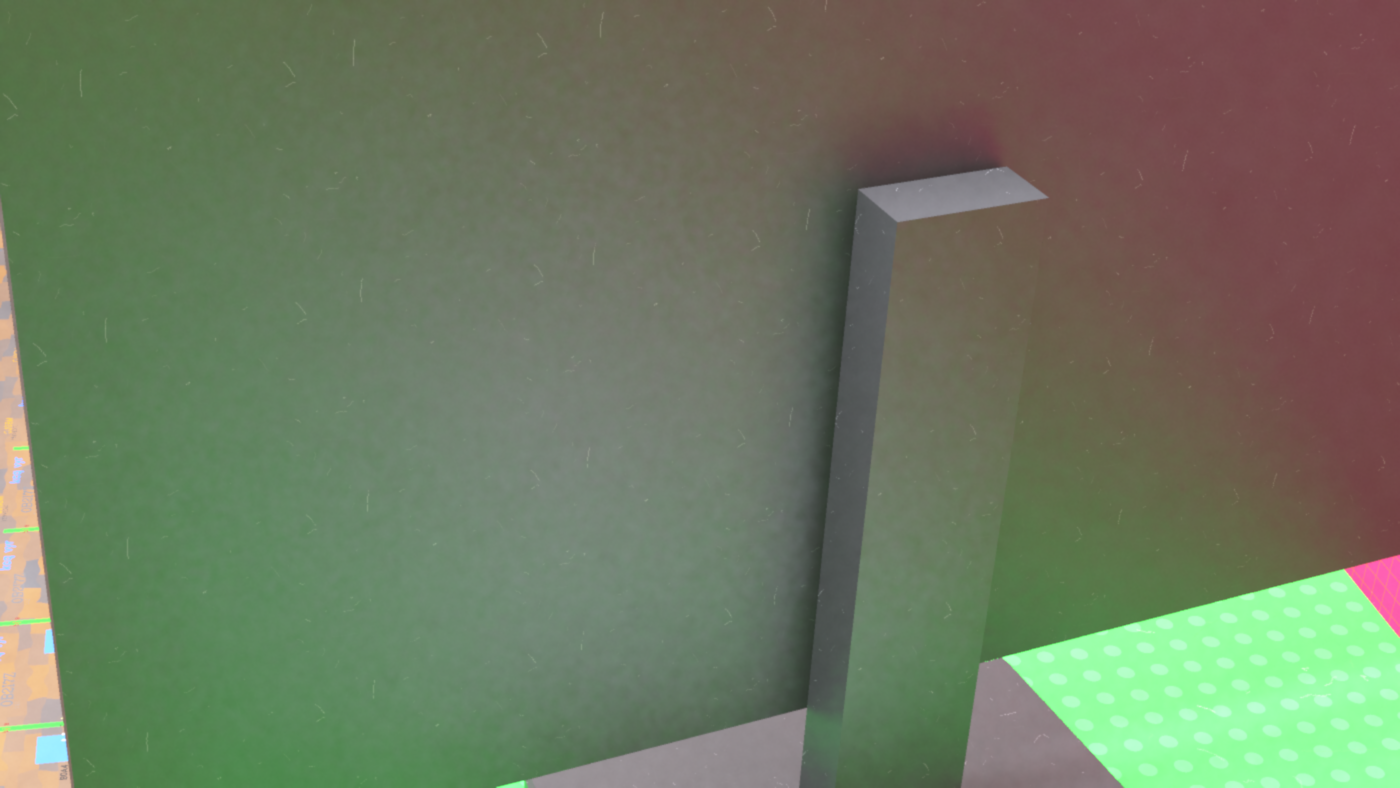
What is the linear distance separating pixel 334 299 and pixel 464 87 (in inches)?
2.83

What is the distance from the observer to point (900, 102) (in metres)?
0.661

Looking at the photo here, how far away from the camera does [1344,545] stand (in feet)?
2.833

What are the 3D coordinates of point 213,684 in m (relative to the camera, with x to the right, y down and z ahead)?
(-0.150, 0.090, 0.656)

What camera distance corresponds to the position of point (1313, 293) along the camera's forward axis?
783mm

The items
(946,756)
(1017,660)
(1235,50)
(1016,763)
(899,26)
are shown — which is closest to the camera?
(899,26)

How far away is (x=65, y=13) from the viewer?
0.536 metres

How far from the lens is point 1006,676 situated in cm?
89.8

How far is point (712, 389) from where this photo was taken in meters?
0.684

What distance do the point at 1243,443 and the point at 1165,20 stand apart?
0.191 m

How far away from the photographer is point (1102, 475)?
0.782 m

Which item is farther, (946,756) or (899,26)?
(946,756)

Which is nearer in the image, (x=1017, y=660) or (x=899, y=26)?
(x=899, y=26)

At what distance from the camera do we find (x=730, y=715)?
2.493 ft

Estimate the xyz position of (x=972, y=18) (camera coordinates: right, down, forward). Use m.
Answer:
(0.084, -0.116, 0.657)

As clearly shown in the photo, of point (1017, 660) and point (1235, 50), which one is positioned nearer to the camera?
point (1235, 50)

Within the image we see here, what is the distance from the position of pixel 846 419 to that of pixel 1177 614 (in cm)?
32.0

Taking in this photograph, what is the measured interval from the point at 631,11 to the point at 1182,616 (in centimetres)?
47.5

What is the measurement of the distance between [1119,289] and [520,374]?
0.223m

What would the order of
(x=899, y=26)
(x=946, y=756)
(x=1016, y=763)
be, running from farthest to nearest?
(x=1016, y=763) → (x=946, y=756) → (x=899, y=26)

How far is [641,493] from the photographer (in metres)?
0.692

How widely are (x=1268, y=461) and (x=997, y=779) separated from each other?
0.164 metres

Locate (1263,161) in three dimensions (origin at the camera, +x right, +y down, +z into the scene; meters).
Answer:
(0.196, -0.081, 0.740)
